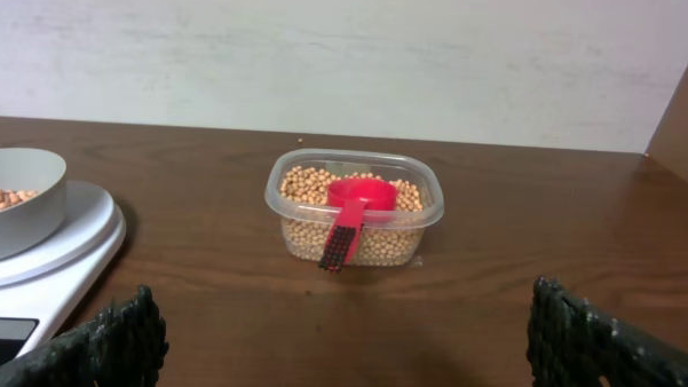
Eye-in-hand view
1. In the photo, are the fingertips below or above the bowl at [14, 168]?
Below.
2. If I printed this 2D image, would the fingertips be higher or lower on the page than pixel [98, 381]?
Higher.
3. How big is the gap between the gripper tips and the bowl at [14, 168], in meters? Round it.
Around 0.37 meters.
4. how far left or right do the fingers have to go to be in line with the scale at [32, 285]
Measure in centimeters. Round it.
Left: 23 centimeters.
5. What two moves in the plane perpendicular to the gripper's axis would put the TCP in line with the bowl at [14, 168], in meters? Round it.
Left: 0.29 meters, then down: 0.05 meters.
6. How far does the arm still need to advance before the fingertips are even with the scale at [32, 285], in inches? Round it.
Around 6 inches.
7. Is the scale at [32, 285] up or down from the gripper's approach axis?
Down.
